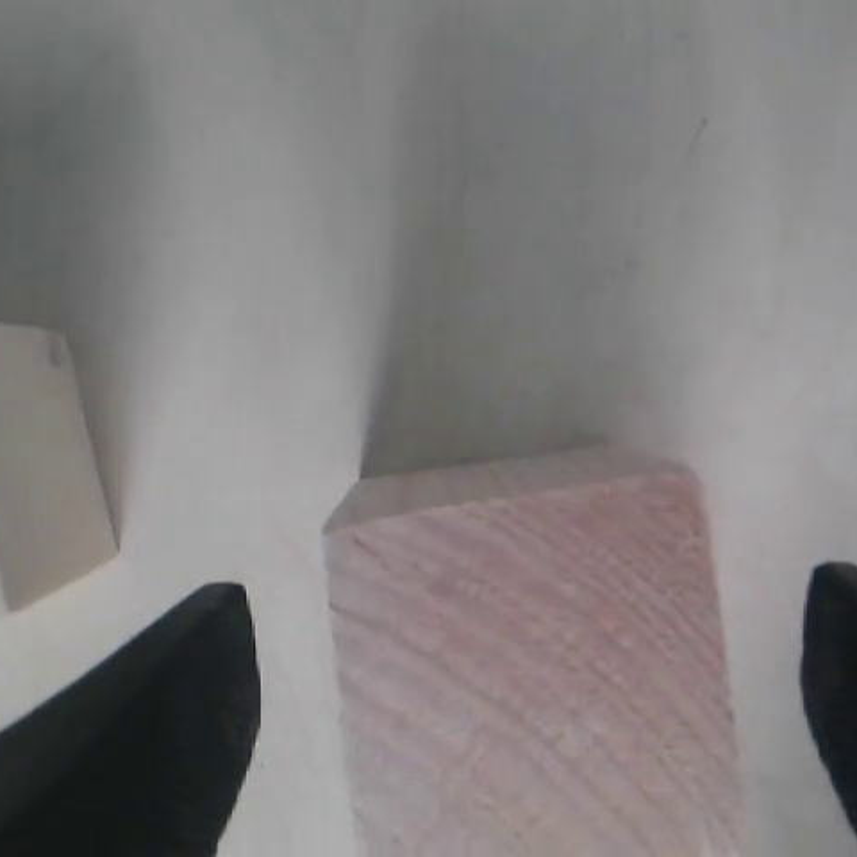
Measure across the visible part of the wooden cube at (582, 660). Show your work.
Real span ≈ 4.7 cm
Edges: (340, 686), (724, 646)
Span in pixels = sqrt((724 - 340)^2 + (686 - 646)^2) = 386 px
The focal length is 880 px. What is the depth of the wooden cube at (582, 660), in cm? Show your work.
Depth = focal length * real span / span in pixels = 880 * 4.7 / 386 = 10.7 cm
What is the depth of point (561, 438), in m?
0.158
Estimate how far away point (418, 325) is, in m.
0.156
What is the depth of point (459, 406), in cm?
15.7
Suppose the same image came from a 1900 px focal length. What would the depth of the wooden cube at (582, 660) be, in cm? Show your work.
Depth = focal length * real span / span in pixels = 1900 * 4.7 / 386 = 23.1 cm
